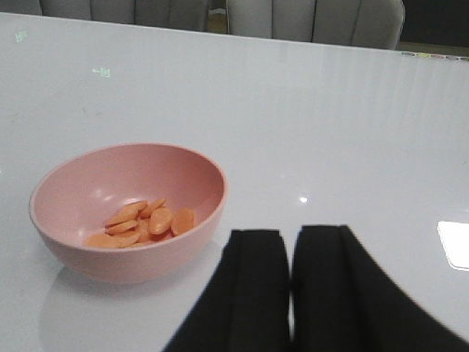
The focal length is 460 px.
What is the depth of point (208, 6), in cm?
126.7
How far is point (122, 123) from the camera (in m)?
0.55
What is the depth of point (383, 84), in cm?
73.5
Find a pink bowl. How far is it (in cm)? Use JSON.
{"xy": [90, 186], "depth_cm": 37.5}
